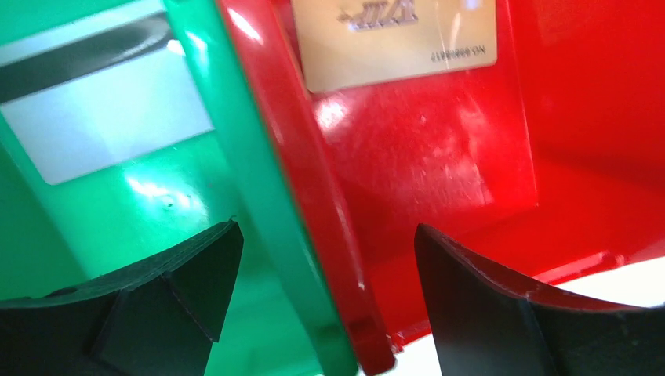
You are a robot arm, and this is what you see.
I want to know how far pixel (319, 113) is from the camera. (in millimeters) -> 149
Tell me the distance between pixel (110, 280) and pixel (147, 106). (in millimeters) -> 85
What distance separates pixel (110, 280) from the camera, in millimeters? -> 83
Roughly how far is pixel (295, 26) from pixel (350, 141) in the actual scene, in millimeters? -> 53
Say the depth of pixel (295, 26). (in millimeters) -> 138
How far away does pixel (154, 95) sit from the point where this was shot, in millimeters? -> 140
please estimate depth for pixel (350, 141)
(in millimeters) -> 155
